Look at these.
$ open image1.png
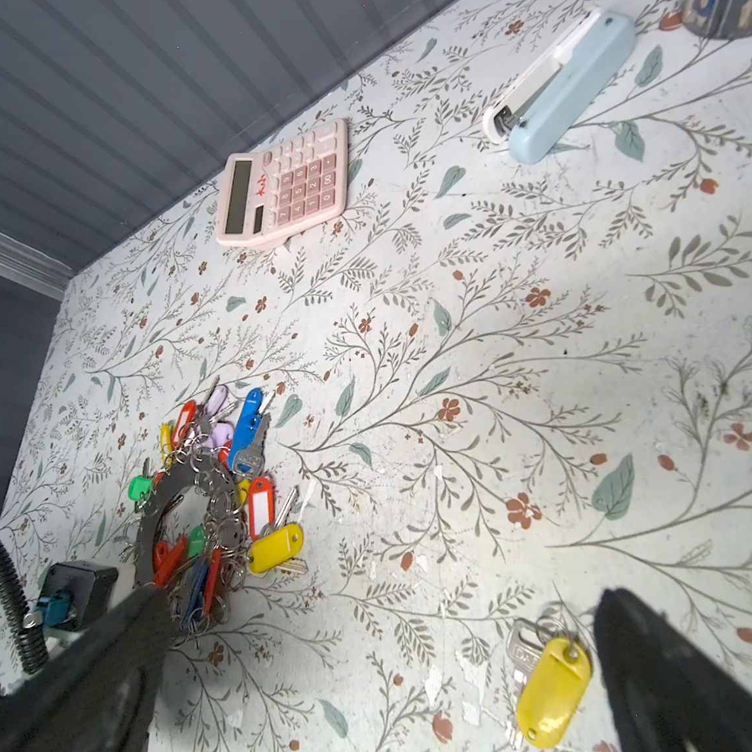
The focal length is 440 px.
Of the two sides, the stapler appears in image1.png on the right.
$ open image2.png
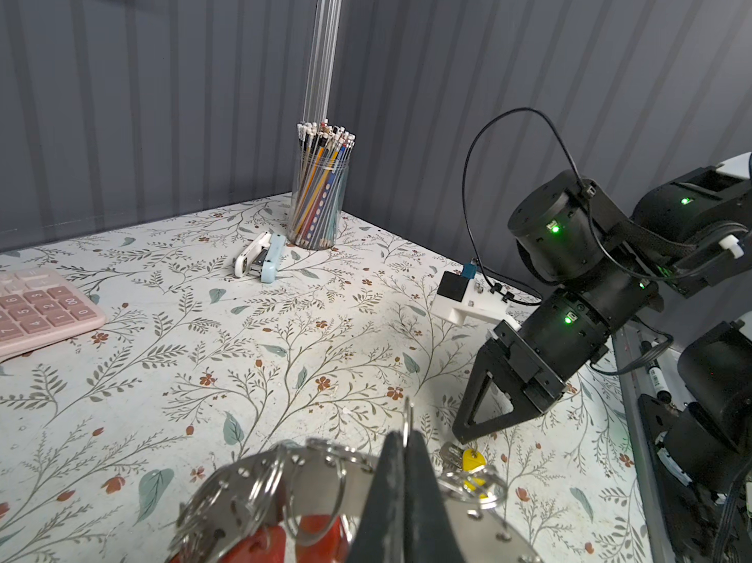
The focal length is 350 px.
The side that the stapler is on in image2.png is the left.
